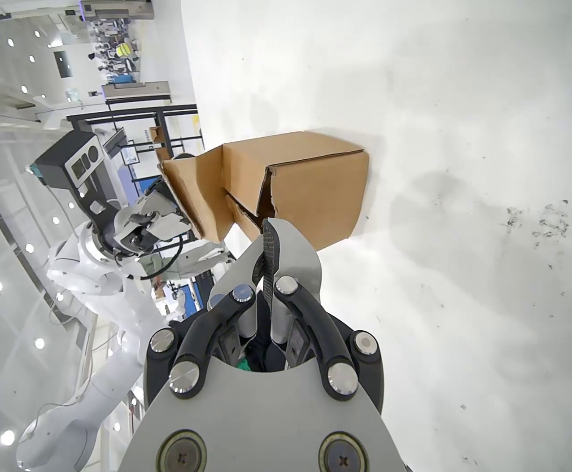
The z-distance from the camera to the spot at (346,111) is 6.5in.
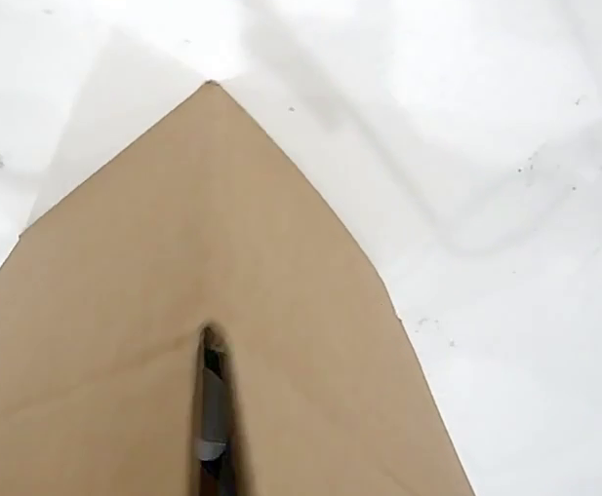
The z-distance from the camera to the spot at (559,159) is 5.3in.
